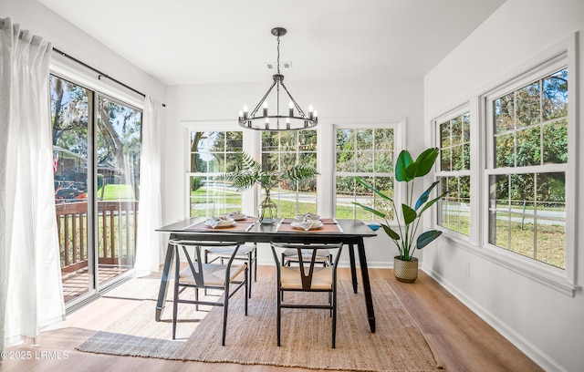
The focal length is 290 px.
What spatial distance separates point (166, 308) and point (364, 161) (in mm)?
3007

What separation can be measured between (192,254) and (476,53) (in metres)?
4.23

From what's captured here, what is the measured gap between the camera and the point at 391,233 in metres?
3.42

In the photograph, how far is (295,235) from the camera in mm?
2369

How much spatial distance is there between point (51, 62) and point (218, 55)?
1534 millimetres

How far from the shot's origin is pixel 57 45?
8.14ft

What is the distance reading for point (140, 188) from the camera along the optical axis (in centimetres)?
360

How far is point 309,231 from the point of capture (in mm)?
2467

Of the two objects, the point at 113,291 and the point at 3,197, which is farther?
the point at 113,291

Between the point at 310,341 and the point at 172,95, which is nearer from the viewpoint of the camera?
the point at 310,341

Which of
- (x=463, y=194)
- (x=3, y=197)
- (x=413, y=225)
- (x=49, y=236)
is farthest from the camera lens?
(x=413, y=225)

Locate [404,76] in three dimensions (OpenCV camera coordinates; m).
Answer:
(1.52, -1.48, 3.88)

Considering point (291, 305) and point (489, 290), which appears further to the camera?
point (489, 290)

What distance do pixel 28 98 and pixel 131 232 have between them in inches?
77.9

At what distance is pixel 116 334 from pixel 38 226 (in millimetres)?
1025

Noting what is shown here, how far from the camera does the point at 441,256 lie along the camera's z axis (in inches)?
135

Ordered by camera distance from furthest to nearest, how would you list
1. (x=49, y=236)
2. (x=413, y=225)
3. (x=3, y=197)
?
(x=413, y=225) > (x=49, y=236) > (x=3, y=197)

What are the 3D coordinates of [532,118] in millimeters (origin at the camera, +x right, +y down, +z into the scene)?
(1806, -511, 2164)

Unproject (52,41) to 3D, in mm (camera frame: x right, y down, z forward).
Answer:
(-2017, -1218, 2426)

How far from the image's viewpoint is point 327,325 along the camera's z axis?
7.82 feet

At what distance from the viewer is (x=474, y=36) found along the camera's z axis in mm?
2756

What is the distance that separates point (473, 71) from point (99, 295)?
4.39 m

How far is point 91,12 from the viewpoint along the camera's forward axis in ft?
8.05
